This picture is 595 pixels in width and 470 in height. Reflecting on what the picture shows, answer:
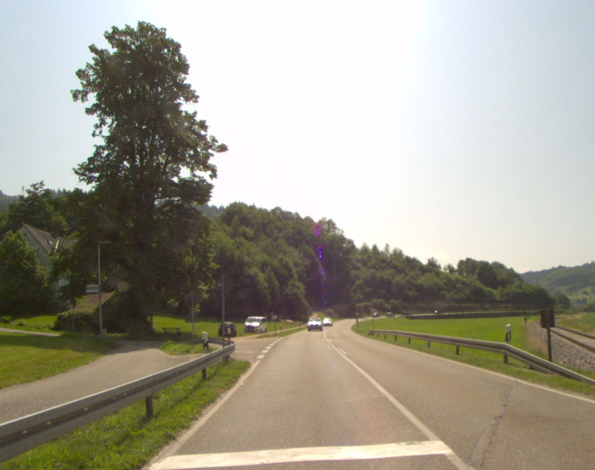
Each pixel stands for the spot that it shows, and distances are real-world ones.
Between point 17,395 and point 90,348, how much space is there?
12333 millimetres

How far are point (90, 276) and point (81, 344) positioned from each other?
15.1 meters

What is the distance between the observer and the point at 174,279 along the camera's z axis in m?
35.7

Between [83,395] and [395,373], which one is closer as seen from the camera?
[83,395]

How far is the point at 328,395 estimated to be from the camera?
8542 mm

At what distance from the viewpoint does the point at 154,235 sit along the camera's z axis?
119 feet

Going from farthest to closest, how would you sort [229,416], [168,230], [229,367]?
1. [168,230]
2. [229,367]
3. [229,416]

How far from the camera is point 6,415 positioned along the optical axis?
23.2ft

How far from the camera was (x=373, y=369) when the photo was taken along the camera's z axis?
12879mm

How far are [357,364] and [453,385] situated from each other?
559 centimetres

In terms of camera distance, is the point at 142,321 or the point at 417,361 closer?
the point at 417,361

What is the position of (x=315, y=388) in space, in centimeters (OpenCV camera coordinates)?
(44, 366, 959)

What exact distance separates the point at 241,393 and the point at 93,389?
11.6 ft

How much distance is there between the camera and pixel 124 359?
18.3 metres

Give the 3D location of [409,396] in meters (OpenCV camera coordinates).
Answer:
(2.31, 3.28, 8.07)

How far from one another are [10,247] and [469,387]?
67104 mm

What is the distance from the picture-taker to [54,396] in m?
8.90

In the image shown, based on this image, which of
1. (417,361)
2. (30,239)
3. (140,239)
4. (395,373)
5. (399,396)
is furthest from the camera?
(30,239)

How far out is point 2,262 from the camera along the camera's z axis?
60.0 metres

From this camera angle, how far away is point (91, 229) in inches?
1339

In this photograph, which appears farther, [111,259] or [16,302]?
[16,302]

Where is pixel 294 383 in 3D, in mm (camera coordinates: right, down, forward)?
(-71, 3884, 10565)

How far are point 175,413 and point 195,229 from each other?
32486mm
